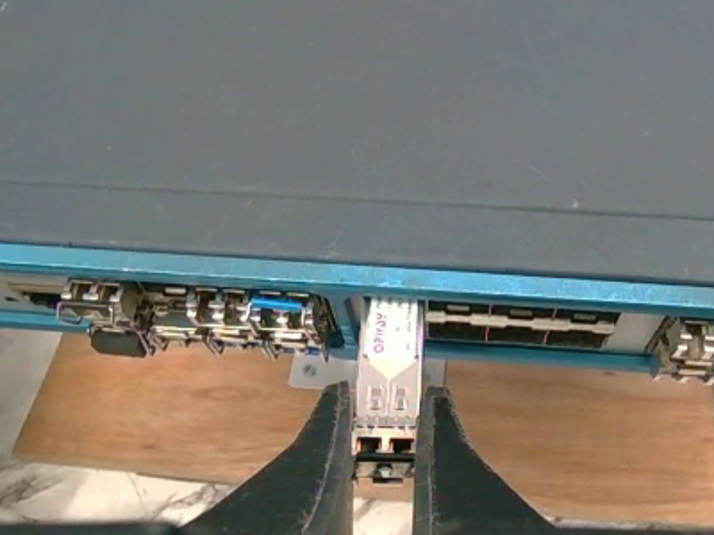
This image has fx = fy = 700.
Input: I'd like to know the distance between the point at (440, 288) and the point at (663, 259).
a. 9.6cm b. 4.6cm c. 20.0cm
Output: b
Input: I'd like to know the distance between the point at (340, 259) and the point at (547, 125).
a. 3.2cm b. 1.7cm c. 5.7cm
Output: c
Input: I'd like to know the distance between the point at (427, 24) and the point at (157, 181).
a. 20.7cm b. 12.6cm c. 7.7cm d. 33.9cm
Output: c
